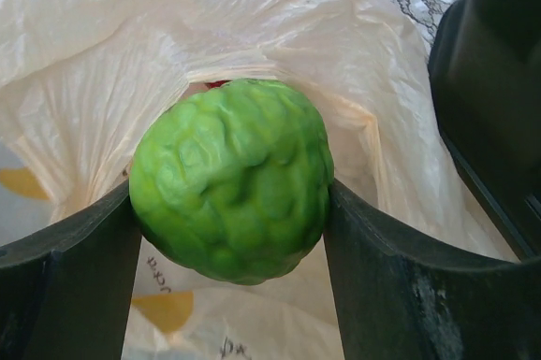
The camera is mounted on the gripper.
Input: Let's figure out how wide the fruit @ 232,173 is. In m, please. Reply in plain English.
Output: That'd be about 0.067 m.
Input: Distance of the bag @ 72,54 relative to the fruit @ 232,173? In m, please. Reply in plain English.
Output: ~0.089 m
